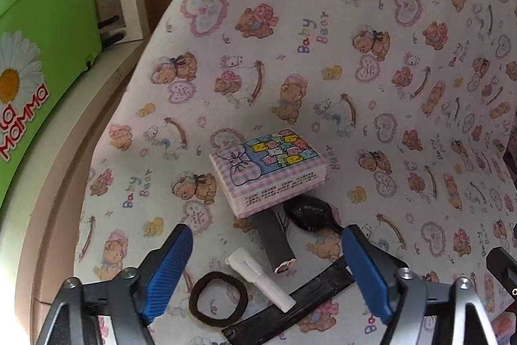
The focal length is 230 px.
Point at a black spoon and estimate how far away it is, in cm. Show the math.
Location: (310, 213)
Endpoints: (311, 232), (315, 196)
Size in the image = sqrt((315 - 311)^2 + (232 - 196)^2) = 36 px
Real size: about 2.8 cm
Depth = focal length * real size / size in the image = 230 * 2.8 / 36 = 17.9 cm
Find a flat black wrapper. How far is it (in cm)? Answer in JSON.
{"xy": [293, 313], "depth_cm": 12.2}
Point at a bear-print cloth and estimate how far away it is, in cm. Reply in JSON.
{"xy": [342, 41], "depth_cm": 16.2}
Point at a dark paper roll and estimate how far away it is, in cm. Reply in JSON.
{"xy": [275, 240], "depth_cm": 14.1}
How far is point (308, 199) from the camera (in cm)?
17.4
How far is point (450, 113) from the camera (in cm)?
21.7
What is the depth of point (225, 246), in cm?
15.3
